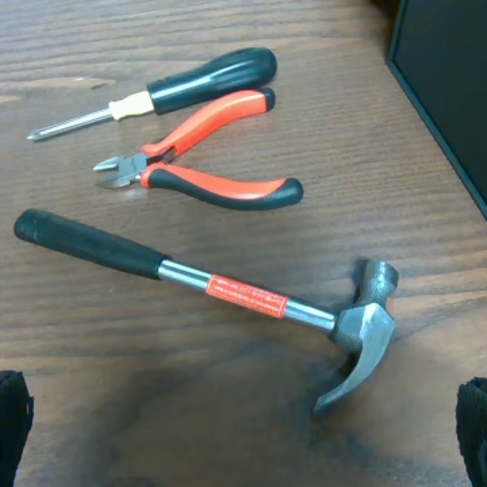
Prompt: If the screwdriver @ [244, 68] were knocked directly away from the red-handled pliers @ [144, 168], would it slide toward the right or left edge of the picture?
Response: Right

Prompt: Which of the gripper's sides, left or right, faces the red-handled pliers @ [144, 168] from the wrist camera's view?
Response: Left

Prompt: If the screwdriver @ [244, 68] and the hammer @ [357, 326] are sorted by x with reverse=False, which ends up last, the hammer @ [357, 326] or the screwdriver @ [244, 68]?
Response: The hammer

